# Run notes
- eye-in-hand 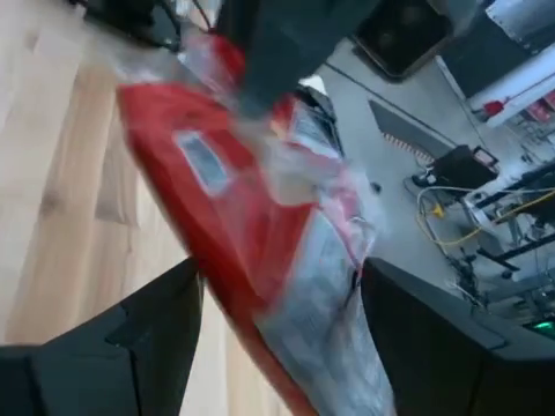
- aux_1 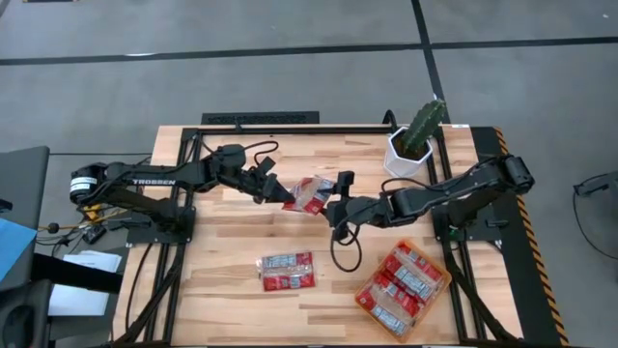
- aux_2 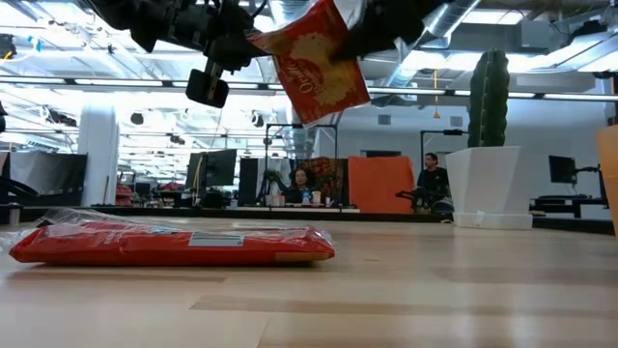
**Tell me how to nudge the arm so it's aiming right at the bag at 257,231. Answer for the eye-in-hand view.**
Left 0.9 centimeters, up 1.6 centimeters

